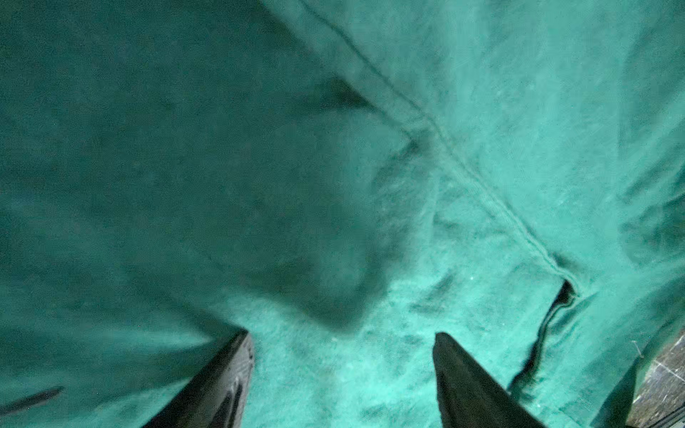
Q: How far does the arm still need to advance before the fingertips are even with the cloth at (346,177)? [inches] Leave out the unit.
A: 0.7
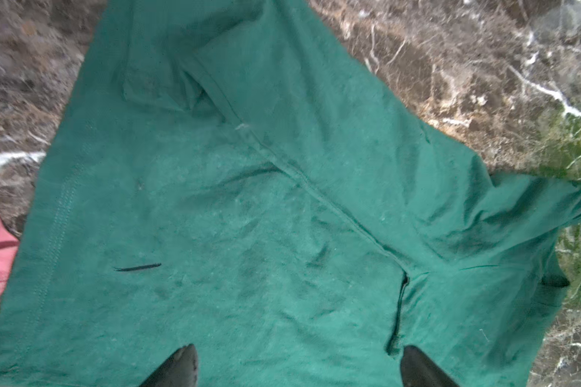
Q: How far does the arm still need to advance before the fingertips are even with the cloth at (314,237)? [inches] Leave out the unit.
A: 6.0
